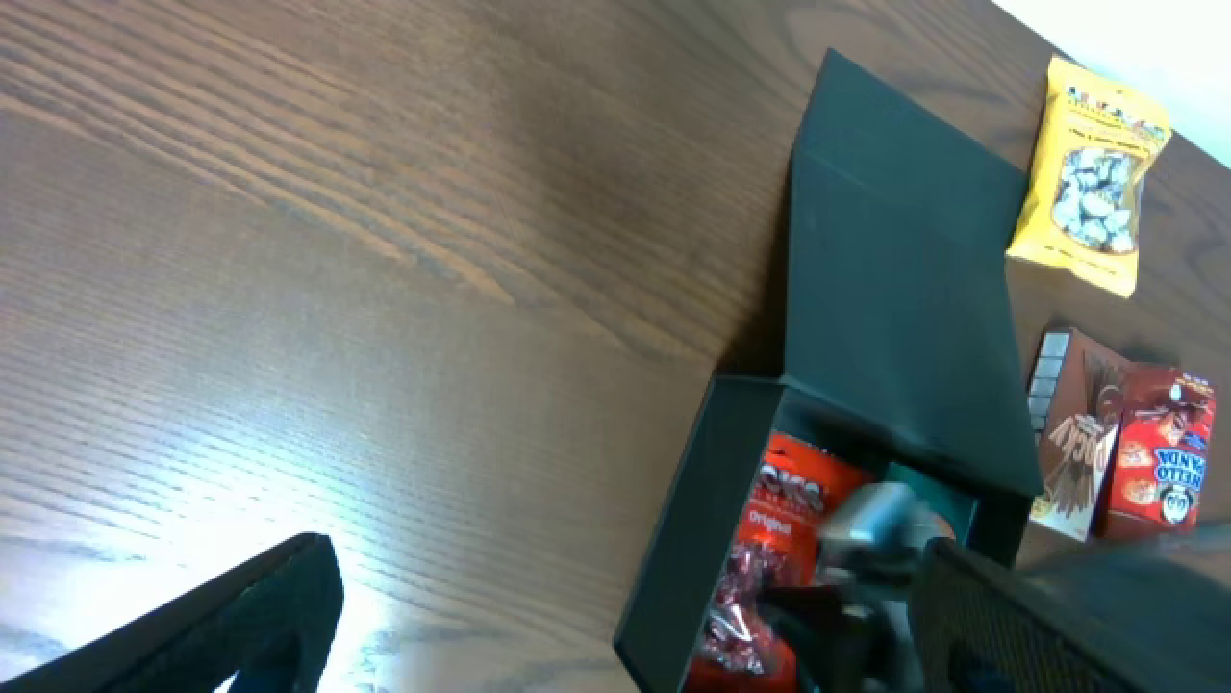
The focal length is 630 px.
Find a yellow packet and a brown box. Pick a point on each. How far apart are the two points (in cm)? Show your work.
Yellow packet: at (1105, 133), depth ≈ 48.6 cm
Brown box: at (1074, 401), depth ≈ 46.8 cm
Gap across the image ≈ 21.2 cm
Depth gap = 48.6 - 46.8 = 1.8 cm
Distance = √(gap across the image² + depth gap²) = √(21.2² + 1.8²) = 21.3 cm
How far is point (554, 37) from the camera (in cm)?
37.1
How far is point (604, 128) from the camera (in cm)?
38.1
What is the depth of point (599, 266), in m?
0.380
